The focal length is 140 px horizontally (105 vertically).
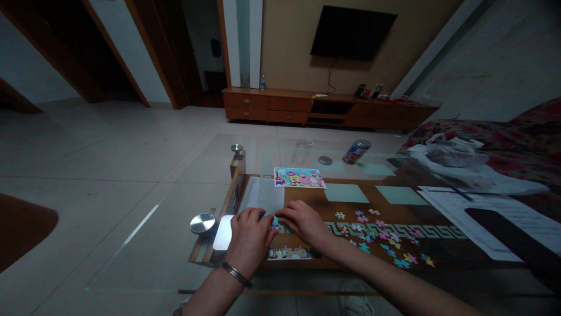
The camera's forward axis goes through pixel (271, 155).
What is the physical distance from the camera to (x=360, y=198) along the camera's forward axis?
0.395 metres

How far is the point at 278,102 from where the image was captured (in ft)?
4.831

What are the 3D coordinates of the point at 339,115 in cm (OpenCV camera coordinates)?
(78.5, -62.2, 158.6)

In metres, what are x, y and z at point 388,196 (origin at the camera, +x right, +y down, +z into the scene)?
(0.349, 0.161, 0.408)

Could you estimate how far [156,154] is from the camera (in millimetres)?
1090

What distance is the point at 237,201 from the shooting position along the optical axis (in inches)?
26.12

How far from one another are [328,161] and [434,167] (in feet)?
1.346

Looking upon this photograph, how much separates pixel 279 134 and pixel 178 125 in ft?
3.762

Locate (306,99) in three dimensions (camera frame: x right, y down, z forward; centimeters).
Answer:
(37.5, -80.5, 147.4)

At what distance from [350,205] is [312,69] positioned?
1.814 metres

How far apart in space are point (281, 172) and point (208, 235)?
0.970 feet

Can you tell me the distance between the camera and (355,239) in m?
0.295

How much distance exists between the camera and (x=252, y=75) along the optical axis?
1.543 metres

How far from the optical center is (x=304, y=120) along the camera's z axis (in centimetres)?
161.3

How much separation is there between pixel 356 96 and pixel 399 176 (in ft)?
5.118

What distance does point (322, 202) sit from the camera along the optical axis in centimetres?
73.3

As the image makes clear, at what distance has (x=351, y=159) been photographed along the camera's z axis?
0.514 meters

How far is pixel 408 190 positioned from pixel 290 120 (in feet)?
4.552
